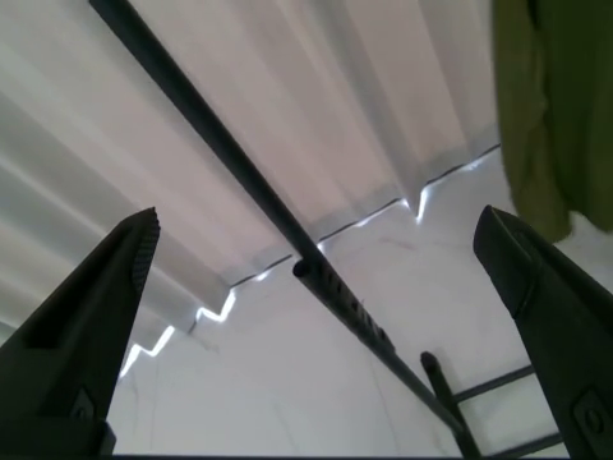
- Say the depth of the spot at pixel [277, 424].
- around 117.9cm
- Looking from the camera, how much further away is the spot at pixel [438, 222] than the spot at pixel [84, 184]?
- around 19.8cm
- Please tell me the depth of the spot at pixel [100, 138] as seen from the camera.
- around 106.8cm
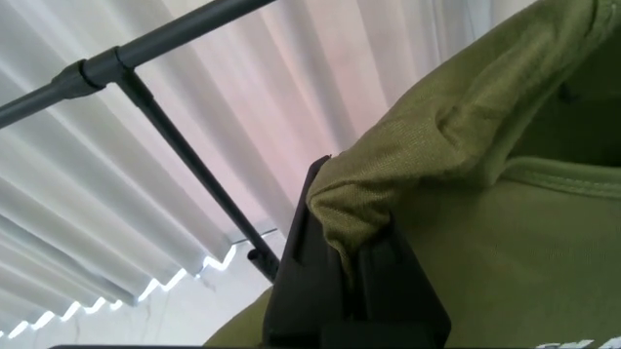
- Say the depth of the spot at pixel [227, 117].
- around 121.4cm
- Please tell me the depth of the spot at pixel [234, 136] as seen from the camera.
- around 126.0cm
